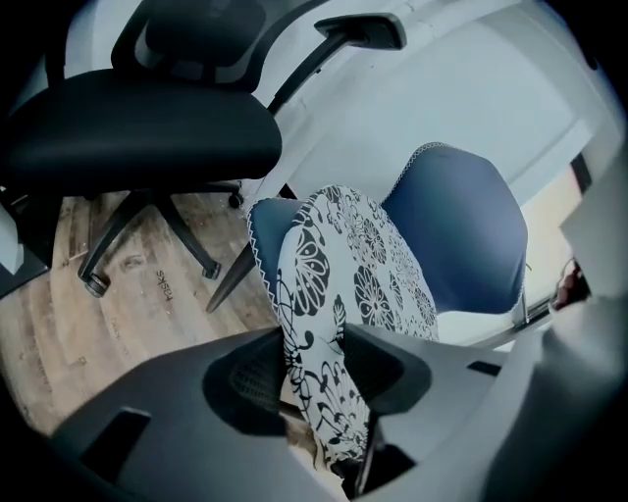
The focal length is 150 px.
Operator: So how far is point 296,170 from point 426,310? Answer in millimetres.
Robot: Straight-line distance, point 296,170 to point 426,310: 856 mm.
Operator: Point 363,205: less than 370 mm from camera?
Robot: yes
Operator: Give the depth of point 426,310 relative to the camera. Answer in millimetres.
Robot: Point 426,310 appears at a camera distance of 272 mm.
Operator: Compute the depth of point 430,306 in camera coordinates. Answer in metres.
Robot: In this image, the depth of point 430,306 is roughly 0.289 m.
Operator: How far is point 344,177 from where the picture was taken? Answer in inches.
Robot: The z-distance from the camera to point 344,177 is 25.4 in.
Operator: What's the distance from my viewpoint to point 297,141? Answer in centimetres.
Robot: The range from the camera to point 297,141 is 46.4 cm.
